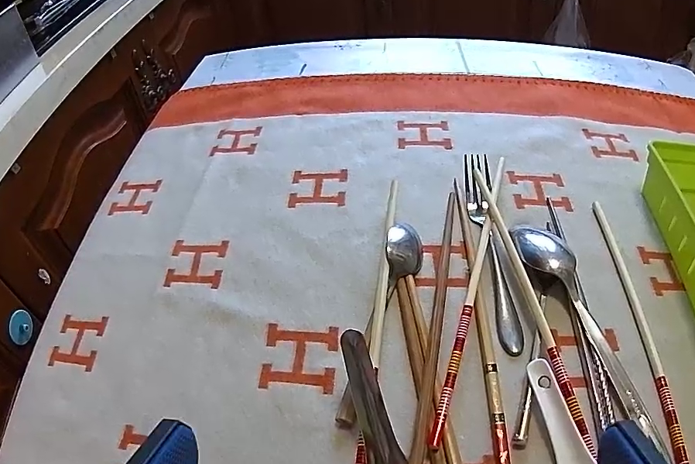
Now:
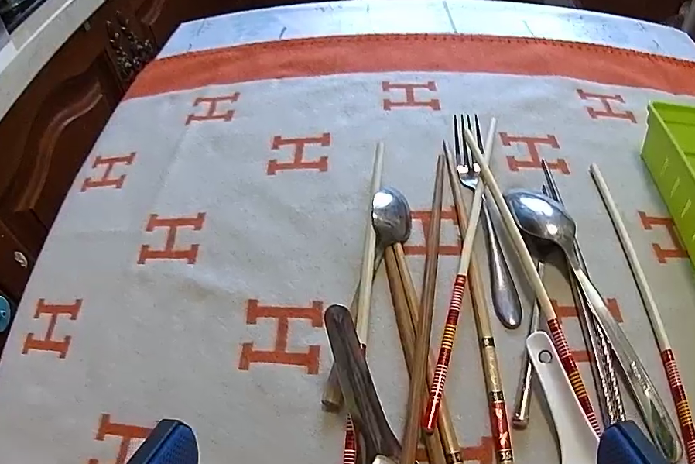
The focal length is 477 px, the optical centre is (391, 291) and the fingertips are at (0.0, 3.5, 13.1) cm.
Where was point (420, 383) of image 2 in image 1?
[427, 405]
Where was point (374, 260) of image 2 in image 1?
[387, 290]
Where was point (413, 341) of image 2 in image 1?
[422, 366]
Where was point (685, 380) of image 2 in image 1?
[677, 406]
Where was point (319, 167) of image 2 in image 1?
[337, 202]
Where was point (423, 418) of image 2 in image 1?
[429, 437]
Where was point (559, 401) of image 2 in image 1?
[557, 424]
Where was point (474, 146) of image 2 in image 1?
[483, 185]
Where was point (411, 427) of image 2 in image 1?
[418, 445]
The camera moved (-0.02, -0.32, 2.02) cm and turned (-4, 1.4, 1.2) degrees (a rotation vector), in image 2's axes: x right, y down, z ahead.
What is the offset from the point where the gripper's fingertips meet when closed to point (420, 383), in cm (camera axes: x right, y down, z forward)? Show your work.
Match in image 1: (427, 405)
Lens distortion: small
With the camera's turn undone = (427, 405) rotated by (4, -1.4, -1.2) degrees = (417, 370)
Parallax in y = 370 − 383 = -13 px
Pixels from centre = 370 − 291 = 79 px
Depth = (focal length × move down − pixels from centre × move ahead) ÷ parallax = (477 × (-0.32) − 79 × 2.02) ÷ (-13) = (-152.64 − 159.58) ÷ (-13) = -312.22 ÷ (-13) = 24.0 cm
Right of the camera = (x − centre x) × depth ÷ focal length = (420 − 391) × 24.0 ÷ 477 = 1.5 cm
Down from the camera = (y − centre y) × depth ÷ focal length = (383 − 291) × 24.0 ÷ 477 = 4.6 cm
From the fingertips = (right, down, depth) − fingertips = (1.5, 4.6, 24.0) − (0.0, 3.5, 13.1) = (1.5, 1.1, 10.9) cm
Between the fingers? no
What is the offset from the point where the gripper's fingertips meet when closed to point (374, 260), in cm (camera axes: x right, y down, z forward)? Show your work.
Match in image 1: (387, 290)
Lens distortion: small
With the camera's turn undone = (387, 290) rotated by (4, -1.4, -1.2) degrees = (375, 257)
Parallax in y = 257 − 260 = -3 px, too small to triangulate
Estimated depth ≈ 28.0 cm
Right of the camera = (x − centre x) × depth ÷ focal length = (374 − 391) × 28.0 ÷ 477 = -1.0 cm
Down from the camera = (y − centre y) × depth ÷ focal length = (260 − 291) × 28.0 ÷ 477 = -1.8 cm
From the fingertips = (right, down, depth) − fingertips = (-1.0, -1.8, 28.0) − (0.0, 3.5, 13.1) = (-1.0, -5.3, 14.9) cm
Between the fingers? no
